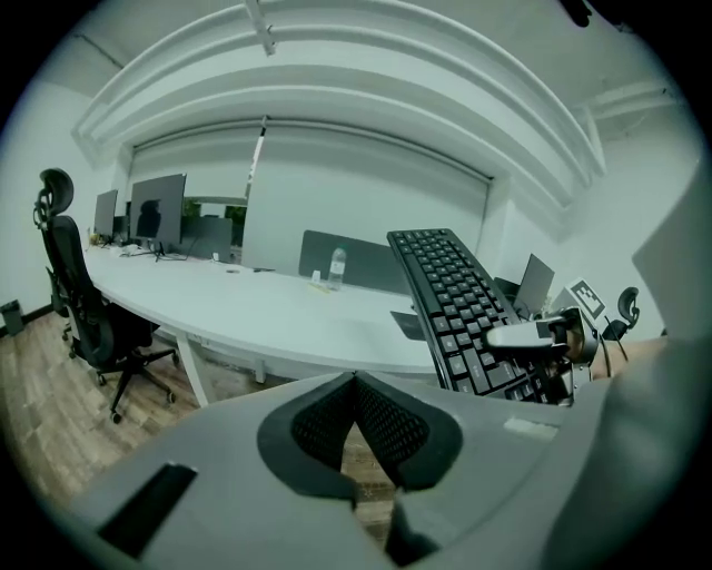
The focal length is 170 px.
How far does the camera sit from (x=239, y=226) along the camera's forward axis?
998 millimetres

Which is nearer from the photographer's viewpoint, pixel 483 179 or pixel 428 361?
pixel 428 361

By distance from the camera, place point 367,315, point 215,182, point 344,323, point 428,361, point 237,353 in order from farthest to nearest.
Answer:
point 215,182 > point 367,315 > point 344,323 > point 428,361 > point 237,353

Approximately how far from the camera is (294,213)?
1.01 meters

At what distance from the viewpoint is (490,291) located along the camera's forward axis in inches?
7.89

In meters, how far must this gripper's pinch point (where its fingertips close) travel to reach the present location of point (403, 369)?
0.28

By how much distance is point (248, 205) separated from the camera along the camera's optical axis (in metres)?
0.97

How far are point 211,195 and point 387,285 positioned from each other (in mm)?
1392

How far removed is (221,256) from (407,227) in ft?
3.80

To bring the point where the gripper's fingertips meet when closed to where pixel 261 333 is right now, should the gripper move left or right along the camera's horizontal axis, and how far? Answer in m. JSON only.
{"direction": "left", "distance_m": 0.220}

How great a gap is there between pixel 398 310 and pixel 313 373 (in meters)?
0.46

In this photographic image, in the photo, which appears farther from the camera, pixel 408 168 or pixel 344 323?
pixel 408 168

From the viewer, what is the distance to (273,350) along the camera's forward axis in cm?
30.8

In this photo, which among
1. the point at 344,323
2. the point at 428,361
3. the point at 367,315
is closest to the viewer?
the point at 428,361

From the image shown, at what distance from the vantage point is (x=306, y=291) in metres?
0.68

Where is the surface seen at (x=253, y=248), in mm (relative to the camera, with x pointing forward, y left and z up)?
(1041, 710, 258)

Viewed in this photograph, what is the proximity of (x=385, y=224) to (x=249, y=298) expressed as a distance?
3.001 ft

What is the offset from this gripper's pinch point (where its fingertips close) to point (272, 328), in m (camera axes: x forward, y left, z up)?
(0.259, 0.208, -0.049)

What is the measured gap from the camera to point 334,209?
1.02 m

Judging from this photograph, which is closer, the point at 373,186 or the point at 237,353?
the point at 237,353

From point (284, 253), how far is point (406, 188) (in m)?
0.94

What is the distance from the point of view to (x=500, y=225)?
0.95m

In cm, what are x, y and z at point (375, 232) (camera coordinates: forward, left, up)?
(107.9, -12.9, 35.9)

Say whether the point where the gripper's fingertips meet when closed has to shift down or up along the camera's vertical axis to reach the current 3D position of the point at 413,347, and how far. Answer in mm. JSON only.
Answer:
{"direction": "down", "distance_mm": 110}

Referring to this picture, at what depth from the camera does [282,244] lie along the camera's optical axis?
3.446ft

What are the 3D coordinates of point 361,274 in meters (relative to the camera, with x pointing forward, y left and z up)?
(0.863, -0.026, 0.061)

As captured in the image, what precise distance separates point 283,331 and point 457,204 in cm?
136.3
